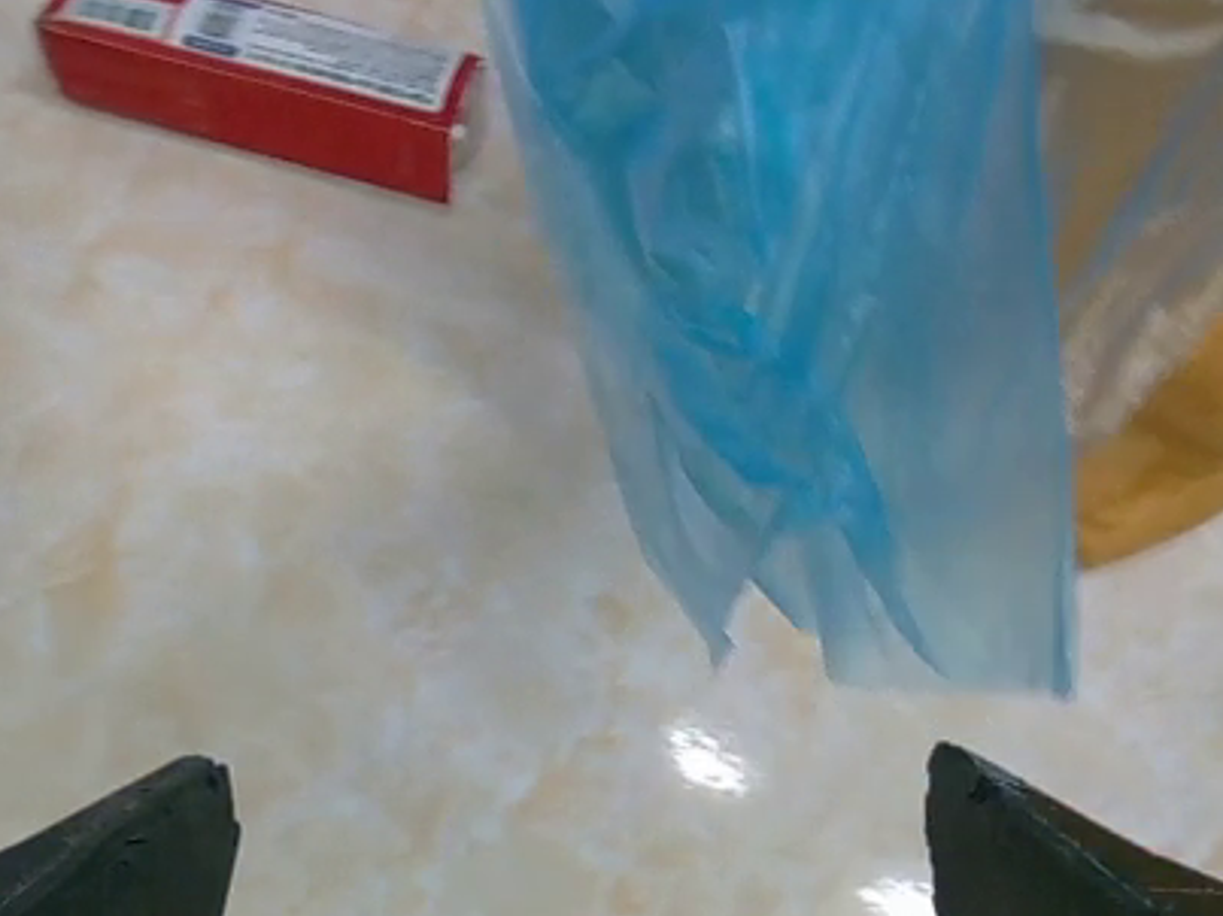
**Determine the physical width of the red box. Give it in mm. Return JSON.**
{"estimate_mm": 60}

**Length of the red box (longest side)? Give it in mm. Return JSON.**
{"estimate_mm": 192}

